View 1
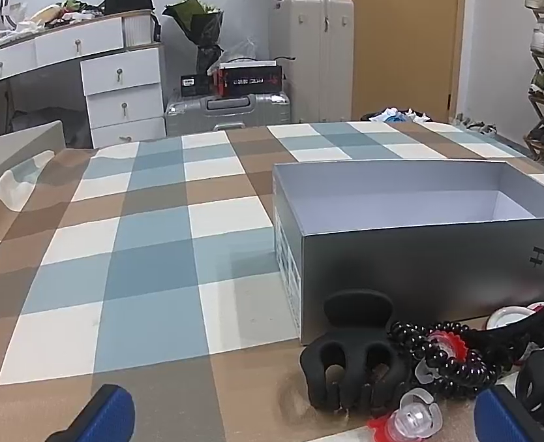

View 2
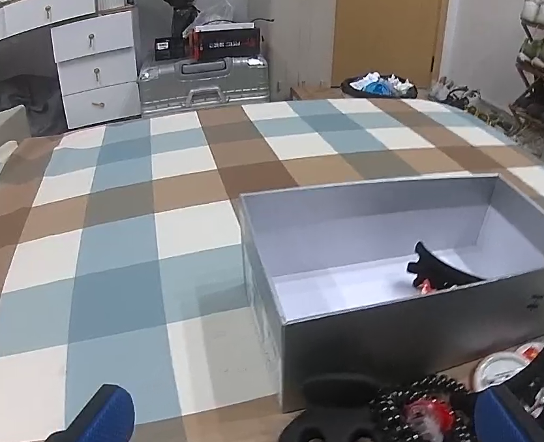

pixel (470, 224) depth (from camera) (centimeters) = 26.5
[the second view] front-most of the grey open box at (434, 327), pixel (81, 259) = grey open box at (434, 327)
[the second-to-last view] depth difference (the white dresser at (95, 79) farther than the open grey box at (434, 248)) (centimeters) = 133.9
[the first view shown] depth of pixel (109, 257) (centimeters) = 28.7
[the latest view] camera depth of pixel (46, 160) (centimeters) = 42.6
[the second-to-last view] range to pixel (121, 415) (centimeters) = 9.3
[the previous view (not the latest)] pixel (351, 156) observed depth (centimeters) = 47.2
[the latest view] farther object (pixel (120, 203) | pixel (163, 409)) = pixel (120, 203)
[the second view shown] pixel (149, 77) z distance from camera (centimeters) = 134.0
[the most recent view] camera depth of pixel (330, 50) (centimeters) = 161.4
